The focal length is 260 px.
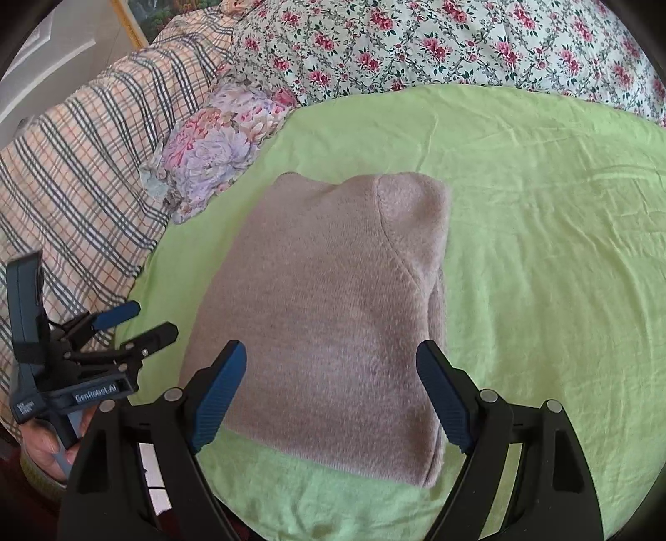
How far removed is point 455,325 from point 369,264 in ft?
0.286

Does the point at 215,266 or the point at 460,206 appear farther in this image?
the point at 215,266

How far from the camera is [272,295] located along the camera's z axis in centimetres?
20.0

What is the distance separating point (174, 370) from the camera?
0.260 m

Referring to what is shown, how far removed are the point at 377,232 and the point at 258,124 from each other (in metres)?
0.548

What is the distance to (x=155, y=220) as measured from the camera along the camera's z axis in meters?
0.508

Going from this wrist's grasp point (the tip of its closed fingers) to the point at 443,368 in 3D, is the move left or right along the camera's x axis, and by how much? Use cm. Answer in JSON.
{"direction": "right", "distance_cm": 4.1}

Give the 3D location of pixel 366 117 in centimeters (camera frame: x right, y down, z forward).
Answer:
(7.0, -30.9, 43.2)

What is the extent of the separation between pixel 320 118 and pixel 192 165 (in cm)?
32.0

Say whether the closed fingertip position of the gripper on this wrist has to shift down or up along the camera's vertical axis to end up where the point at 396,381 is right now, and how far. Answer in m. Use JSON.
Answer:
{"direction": "down", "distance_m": 0.027}

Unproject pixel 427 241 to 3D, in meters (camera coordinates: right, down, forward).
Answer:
(0.074, -0.026, 0.187)

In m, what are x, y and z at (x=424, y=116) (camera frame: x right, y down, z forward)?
(0.164, -0.279, 0.366)

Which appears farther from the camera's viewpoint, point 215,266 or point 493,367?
point 215,266

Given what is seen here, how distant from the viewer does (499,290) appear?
188mm

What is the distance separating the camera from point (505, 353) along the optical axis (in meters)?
0.156

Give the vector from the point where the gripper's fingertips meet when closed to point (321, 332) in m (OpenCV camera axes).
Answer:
(-0.007, 0.002, 0.044)

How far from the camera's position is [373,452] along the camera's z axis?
12.7cm

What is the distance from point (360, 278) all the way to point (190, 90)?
28.22 inches

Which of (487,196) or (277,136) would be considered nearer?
(487,196)

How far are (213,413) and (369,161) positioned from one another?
0.391m

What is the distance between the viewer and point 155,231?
0.504 meters

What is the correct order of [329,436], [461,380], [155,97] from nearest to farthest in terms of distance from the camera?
[461,380], [329,436], [155,97]

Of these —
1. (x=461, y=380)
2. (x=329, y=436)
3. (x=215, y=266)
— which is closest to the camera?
(x=461, y=380)

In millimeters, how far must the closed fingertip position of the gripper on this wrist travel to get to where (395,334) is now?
45

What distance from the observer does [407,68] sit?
0.383 meters

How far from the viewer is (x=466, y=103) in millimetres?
332

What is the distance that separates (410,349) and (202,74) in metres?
0.797
